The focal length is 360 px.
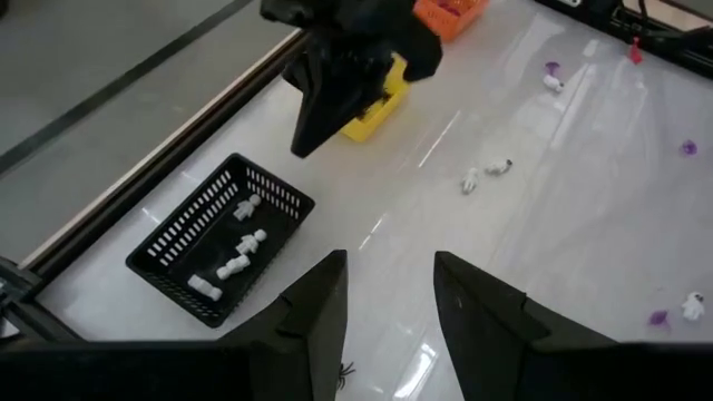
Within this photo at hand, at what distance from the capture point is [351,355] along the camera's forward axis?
1.197 feet

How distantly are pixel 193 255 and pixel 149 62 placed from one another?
162.2 cm

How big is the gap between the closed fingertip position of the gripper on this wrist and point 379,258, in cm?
30.9

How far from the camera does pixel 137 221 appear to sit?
410 mm

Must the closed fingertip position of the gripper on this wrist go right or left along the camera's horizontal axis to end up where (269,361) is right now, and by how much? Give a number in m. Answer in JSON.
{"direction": "left", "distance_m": 0.020}

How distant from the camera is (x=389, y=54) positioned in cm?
25.4

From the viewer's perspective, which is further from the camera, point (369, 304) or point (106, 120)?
point (106, 120)

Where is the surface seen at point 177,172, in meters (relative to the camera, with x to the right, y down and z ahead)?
(-0.225, -0.039, 0.443)

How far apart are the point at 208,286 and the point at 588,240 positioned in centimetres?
45.1

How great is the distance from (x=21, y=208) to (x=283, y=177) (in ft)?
4.50

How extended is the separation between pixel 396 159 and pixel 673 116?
18.21 inches

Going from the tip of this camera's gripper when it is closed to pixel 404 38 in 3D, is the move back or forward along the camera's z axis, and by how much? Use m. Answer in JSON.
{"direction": "forward", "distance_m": 0.109}

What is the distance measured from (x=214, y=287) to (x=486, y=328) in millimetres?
350

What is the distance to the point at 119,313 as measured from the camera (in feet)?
1.19

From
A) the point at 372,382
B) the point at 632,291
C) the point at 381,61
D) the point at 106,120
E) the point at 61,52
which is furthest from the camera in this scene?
the point at 61,52

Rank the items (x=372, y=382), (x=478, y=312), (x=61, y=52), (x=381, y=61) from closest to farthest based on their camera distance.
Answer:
(x=478, y=312), (x=381, y=61), (x=372, y=382), (x=61, y=52)

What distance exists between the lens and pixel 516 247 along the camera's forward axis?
436mm

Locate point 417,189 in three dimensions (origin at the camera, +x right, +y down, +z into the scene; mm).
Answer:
(73, -18, 461)

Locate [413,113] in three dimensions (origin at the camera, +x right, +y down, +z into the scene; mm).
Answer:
(78, -131, 519)

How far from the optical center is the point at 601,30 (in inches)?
25.43

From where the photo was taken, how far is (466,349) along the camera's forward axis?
0.270ft

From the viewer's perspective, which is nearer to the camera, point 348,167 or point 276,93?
point 348,167

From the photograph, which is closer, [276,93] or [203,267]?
[203,267]

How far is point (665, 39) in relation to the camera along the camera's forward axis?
2.008 ft

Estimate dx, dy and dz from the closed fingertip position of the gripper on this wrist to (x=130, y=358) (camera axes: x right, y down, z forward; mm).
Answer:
(-33, -4, -75)

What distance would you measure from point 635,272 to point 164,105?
167.3cm

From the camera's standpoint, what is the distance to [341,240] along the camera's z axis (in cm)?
42.2
